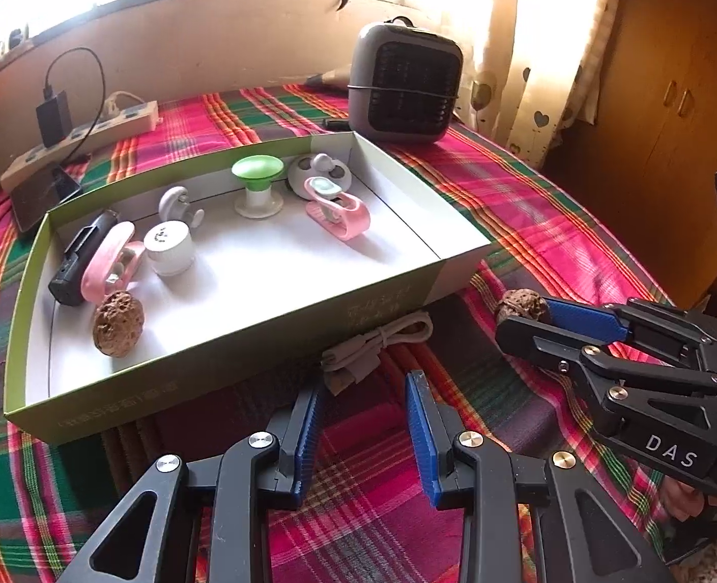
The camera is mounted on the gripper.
1. Quick one: depth of the point at (x=546, y=144)? [cm]
73.2
2. The point at (x=191, y=393) is how far from the camera? [cm]
10.7
3. From this vantage point, how far off is the point at (x=593, y=288)? [cm]
20.4
4. The point at (x=470, y=487) vs the walnut near (x=517, y=305): is the first one nearer the camera? Reply YES or NO.
YES
5. What is the distance between the walnut near (x=517, y=305) and the box near (x=242, y=361), measured point to point? [cm]
12.3
